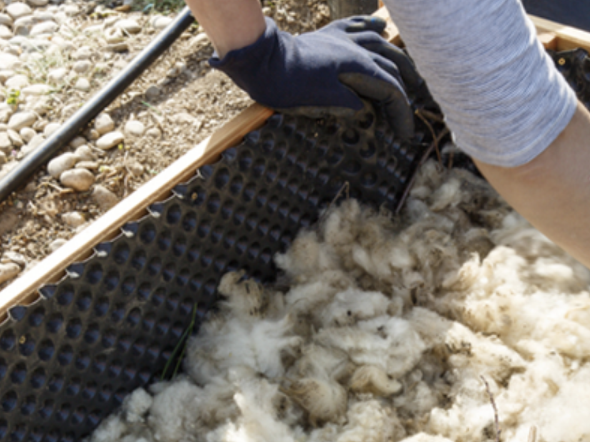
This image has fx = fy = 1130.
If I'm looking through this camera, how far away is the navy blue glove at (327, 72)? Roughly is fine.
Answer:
It's about 39 inches away.
